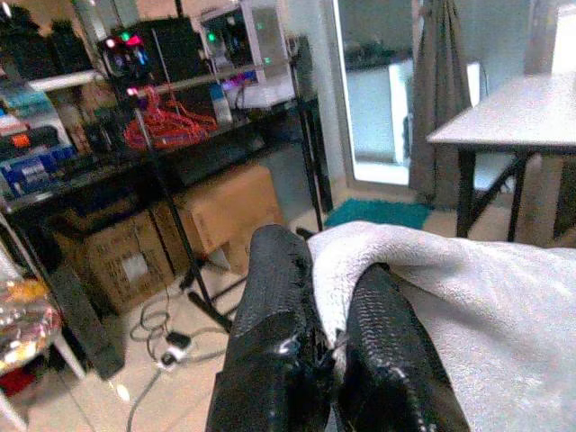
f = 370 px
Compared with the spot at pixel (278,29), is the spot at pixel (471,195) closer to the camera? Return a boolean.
true
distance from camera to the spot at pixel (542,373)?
9.8 cm
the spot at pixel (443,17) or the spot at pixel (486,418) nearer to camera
the spot at pixel (486,418)
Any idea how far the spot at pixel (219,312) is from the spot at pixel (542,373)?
131.3 cm
